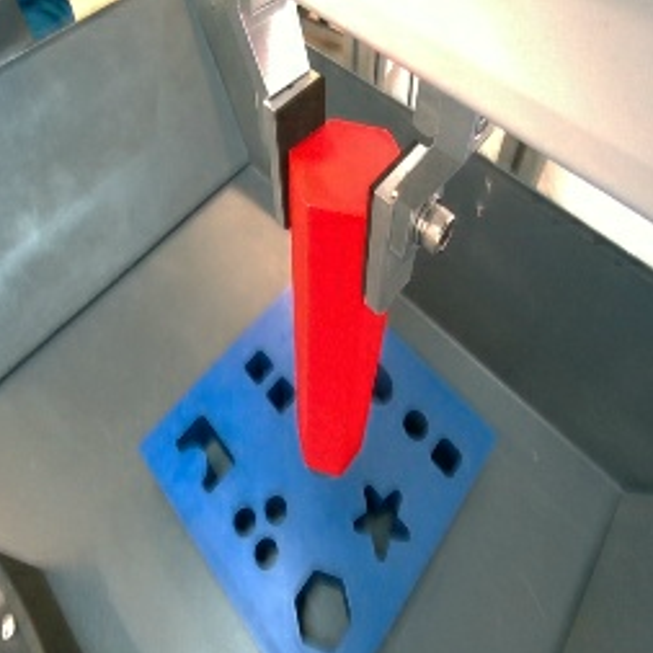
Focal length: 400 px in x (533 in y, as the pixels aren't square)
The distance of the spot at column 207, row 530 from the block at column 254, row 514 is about 3.9 centimeters.
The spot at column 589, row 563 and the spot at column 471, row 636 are 12.1 centimeters apart.
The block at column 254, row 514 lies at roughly 33.8 centimeters from the camera.
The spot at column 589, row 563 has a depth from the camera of 35.8 centimeters.
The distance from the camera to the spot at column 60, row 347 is 44.7 centimeters.
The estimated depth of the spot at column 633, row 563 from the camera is 32.6 centimeters.
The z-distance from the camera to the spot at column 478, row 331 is 42.5 centimeters.
